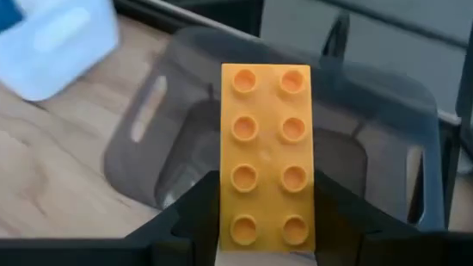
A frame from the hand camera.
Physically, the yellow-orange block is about 2.5 inches in length.
